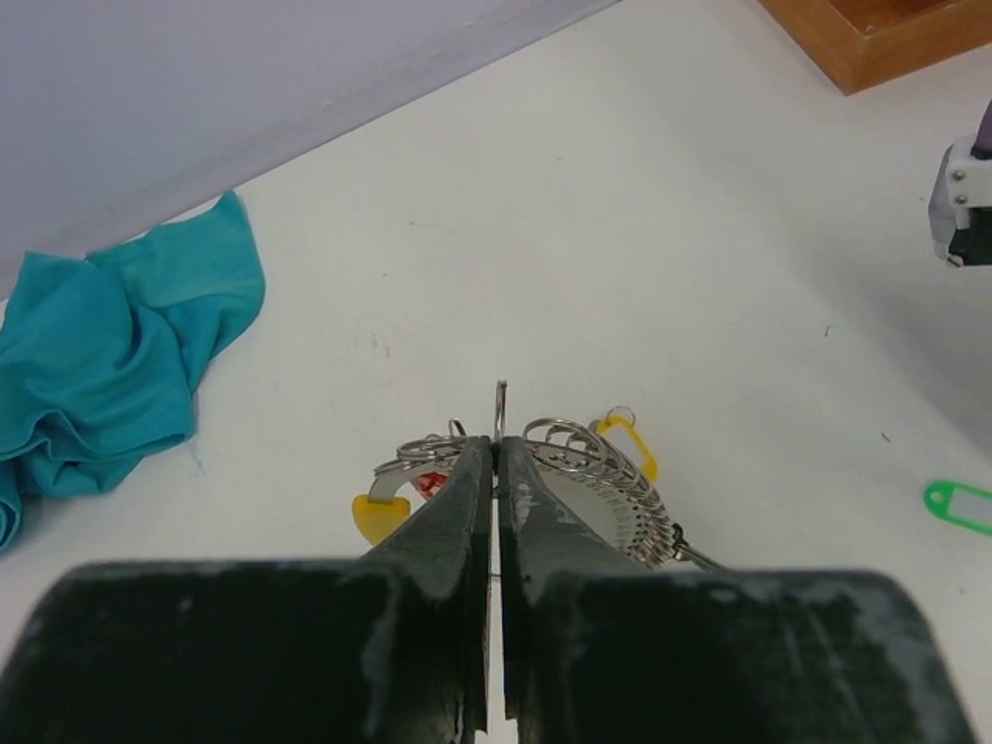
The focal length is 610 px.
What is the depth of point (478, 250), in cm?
46.8
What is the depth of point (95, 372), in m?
0.43
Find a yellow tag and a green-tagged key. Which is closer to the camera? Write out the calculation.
Yellow tag: pixel (617, 430), depth ≈ 37.4 cm
Green-tagged key: pixel (963, 504), depth ≈ 31.5 cm
Comparison: 31.5 < 37.4
Closer: green-tagged key
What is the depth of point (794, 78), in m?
0.48
